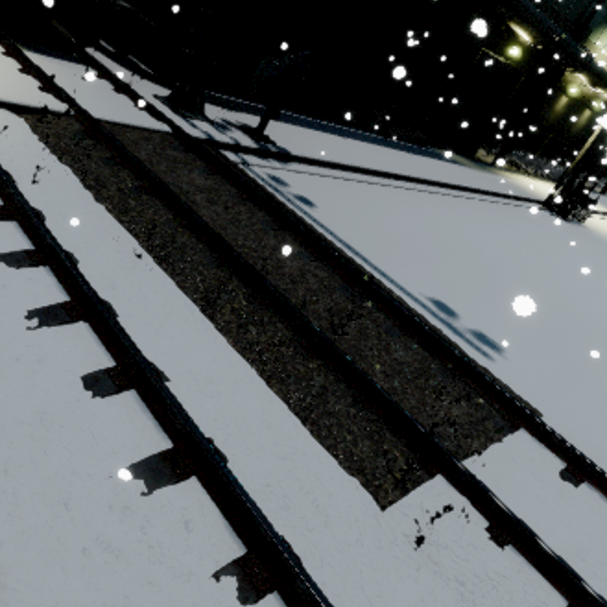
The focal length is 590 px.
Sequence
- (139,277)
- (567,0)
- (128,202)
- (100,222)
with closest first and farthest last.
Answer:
1. (139,277)
2. (100,222)
3. (128,202)
4. (567,0)

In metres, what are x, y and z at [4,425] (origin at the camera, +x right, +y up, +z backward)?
(-1.91, -0.77, -3.64)

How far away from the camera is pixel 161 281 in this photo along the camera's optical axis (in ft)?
20.4

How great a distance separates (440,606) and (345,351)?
113 inches

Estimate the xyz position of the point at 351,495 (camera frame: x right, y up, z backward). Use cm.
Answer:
(32, -147, -507)

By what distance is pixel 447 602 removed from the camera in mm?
4700

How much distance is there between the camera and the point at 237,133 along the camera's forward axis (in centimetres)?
1261

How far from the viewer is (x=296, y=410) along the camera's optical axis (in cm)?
572

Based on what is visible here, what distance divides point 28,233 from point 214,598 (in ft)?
11.9

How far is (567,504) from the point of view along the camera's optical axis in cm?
666

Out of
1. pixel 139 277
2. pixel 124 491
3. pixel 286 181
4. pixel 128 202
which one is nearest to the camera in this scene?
pixel 124 491

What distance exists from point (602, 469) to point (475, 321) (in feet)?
11.4

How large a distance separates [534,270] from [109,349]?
523 inches

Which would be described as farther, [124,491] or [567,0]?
[567,0]

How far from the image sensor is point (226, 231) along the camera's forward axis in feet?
26.5

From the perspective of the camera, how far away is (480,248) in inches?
599

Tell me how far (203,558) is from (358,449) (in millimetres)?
2235

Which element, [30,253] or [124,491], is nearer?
[124,491]

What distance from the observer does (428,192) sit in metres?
18.5

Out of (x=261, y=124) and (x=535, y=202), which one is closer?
(x=261, y=124)

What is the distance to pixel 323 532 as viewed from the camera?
444 centimetres

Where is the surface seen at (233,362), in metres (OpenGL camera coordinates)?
(-0.70, -0.53, -5.72)

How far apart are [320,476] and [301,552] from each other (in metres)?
0.89
